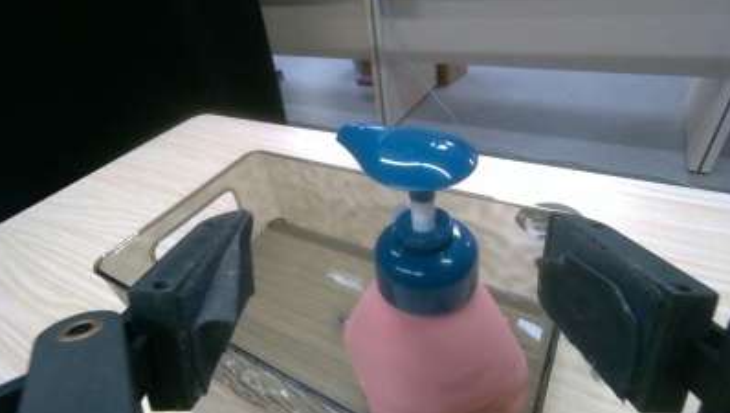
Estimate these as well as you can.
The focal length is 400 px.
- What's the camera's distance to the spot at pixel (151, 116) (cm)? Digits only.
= 121
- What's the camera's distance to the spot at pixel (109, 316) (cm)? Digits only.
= 6
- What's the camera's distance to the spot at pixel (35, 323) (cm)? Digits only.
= 32
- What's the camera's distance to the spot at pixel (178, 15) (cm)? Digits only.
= 123
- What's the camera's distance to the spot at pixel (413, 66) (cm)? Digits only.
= 177
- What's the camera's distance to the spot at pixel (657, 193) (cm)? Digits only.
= 34
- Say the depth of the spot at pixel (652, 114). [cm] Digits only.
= 166
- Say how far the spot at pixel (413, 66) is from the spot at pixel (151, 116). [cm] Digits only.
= 109
